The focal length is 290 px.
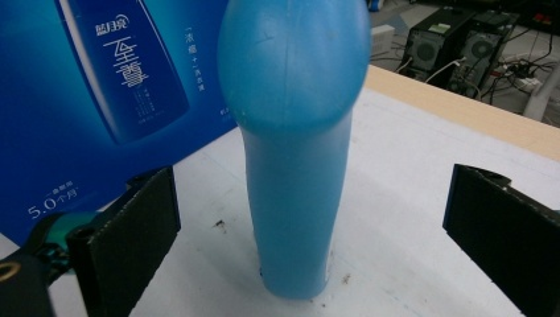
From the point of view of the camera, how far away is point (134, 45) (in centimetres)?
19.7

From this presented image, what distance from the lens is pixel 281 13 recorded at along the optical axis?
0.077m

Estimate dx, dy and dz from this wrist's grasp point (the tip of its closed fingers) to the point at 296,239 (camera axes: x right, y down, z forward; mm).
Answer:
(-1, 31, 19)

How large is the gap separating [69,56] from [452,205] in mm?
216

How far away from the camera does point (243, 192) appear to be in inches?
9.79

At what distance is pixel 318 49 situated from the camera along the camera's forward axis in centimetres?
7.9

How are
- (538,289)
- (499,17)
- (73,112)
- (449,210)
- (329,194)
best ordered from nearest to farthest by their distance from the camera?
1. (538,289)
2. (449,210)
3. (329,194)
4. (73,112)
5. (499,17)

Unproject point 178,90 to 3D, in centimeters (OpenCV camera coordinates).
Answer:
(-8.4, -5.6, 23.8)

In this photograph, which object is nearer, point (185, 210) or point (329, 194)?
point (329, 194)

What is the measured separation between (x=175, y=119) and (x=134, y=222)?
19.4 centimetres

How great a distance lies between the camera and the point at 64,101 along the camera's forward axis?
0.184 metres

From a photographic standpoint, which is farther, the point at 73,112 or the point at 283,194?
the point at 73,112

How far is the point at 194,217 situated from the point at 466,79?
1.555 meters

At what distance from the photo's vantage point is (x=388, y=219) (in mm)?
222

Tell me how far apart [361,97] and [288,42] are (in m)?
0.284

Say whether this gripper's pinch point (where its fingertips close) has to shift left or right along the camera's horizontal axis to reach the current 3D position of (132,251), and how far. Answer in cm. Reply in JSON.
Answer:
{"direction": "left", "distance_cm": 4.4}

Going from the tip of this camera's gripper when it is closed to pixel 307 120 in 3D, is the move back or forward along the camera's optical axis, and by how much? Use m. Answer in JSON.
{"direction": "back", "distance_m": 0.030}

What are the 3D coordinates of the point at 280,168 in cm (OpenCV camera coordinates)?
(0.0, 0.4, 9.9)

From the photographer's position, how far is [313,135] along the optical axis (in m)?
0.086

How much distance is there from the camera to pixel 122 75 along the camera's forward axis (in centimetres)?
20.1

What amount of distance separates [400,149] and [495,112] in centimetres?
15.9

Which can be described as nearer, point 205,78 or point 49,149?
point 49,149

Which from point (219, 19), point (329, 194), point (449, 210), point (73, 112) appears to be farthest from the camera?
point (219, 19)

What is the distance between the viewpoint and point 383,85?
1.235ft

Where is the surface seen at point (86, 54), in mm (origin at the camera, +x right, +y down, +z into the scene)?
(-122, -65, 180)

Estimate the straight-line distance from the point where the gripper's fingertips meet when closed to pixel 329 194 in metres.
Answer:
0.015
